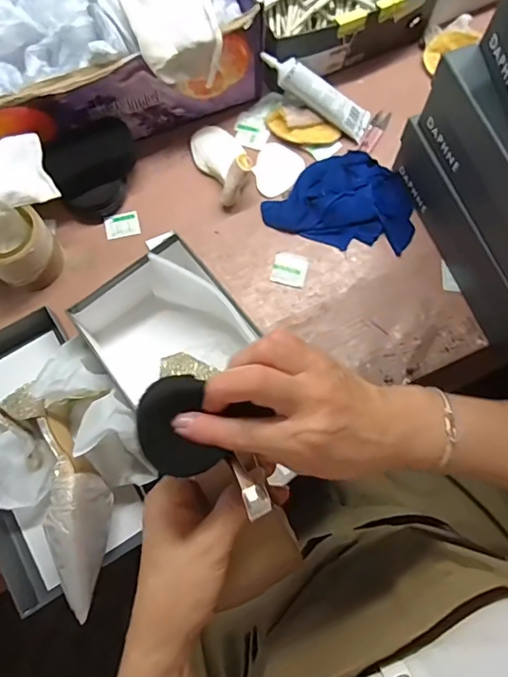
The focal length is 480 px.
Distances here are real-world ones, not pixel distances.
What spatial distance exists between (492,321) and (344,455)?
389mm

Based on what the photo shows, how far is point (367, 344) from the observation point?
591 mm

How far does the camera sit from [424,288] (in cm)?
61.3

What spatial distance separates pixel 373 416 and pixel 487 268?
1.106ft

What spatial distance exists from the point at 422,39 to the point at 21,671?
137.6 cm

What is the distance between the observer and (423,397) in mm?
319

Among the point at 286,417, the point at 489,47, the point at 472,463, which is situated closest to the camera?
the point at 286,417

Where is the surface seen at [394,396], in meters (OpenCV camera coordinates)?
(0.092, 0.038, 0.313)

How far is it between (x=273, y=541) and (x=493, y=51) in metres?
0.488

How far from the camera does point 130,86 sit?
0.589 m

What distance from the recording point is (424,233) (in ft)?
2.083

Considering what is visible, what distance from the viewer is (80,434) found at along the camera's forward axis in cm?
47.5

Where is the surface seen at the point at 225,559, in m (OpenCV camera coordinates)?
(-0.018, 0.141, 0.304)

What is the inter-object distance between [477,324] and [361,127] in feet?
1.045

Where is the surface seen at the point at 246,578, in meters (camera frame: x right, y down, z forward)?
(-0.005, 0.166, 0.329)

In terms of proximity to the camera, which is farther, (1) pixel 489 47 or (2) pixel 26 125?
(2) pixel 26 125

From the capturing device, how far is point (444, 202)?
57.3cm

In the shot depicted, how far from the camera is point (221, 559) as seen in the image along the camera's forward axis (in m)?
0.300

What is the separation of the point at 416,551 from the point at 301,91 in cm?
56.7

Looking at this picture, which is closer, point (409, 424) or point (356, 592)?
point (409, 424)

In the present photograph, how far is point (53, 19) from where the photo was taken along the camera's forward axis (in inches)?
20.95

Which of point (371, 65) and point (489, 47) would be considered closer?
point (489, 47)

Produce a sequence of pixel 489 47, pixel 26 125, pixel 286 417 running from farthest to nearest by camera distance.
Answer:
pixel 26 125
pixel 489 47
pixel 286 417
